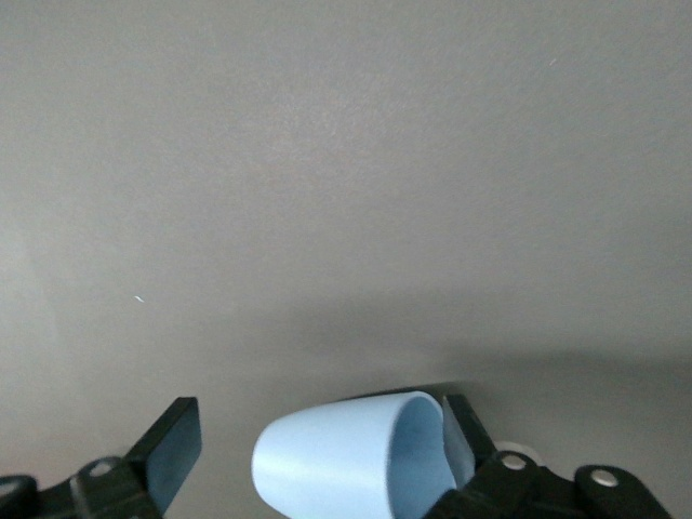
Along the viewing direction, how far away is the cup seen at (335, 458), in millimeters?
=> About 207 mm.
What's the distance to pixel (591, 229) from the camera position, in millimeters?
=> About 192 mm.
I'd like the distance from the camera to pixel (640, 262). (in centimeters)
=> About 18.7 cm.
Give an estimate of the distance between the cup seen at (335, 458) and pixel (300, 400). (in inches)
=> About 3.6 in.
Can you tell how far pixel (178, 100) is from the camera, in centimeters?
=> About 28.3 cm.
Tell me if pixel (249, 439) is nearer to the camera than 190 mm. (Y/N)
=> N.
